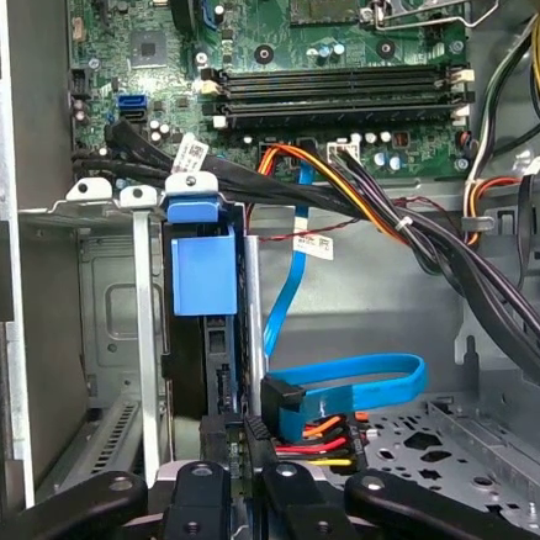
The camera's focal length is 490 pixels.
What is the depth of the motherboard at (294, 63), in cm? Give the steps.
Actual size ≈ 24.3 cm
Edge pixels: (72, 63), (466, 63)
Apparent size = 466 - 72 = 394 px
Depth = focal length · actual size / apparent size = 490 · 24.3 / 394 = 30.2 cm
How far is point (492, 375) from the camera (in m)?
0.293
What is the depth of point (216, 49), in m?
0.302
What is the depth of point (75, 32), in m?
0.300
